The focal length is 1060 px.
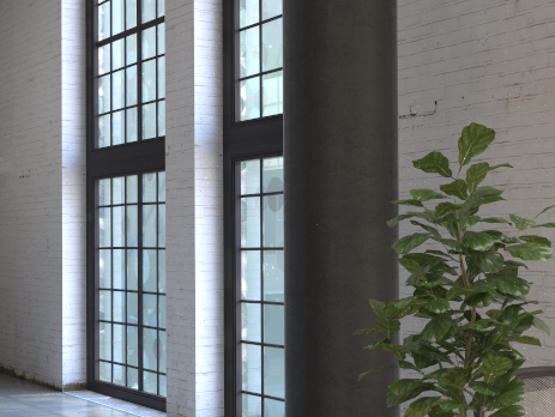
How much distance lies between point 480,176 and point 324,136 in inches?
87.5

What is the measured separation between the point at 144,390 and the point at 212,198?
8.09ft

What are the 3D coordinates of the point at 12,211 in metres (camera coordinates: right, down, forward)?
(-3.04, 0.04, 12.73)

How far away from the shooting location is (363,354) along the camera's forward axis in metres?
4.61

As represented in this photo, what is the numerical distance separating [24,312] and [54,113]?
7.73ft

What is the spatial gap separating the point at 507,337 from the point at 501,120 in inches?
131

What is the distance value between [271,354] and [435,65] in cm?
310

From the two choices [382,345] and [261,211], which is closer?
[382,345]

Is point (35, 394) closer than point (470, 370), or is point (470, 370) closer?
point (470, 370)

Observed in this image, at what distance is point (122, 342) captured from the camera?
1079 centimetres

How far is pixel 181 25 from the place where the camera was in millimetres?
8988

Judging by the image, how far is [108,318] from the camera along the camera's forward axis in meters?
11.1

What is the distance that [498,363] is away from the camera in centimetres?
236

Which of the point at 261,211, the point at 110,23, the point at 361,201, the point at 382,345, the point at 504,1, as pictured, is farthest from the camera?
the point at 110,23

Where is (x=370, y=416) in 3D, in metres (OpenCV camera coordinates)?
(0.41, 0.91, 4.61)

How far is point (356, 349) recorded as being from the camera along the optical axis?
4603mm

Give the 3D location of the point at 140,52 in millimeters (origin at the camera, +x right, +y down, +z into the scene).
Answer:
(-1297, -1502, 10454)

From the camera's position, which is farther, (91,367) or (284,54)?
(91,367)

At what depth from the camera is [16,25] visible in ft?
41.6

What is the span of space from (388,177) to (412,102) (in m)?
1.69

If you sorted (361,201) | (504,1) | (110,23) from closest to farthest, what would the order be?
(361,201)
(504,1)
(110,23)

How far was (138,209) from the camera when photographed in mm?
10417

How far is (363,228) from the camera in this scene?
463cm
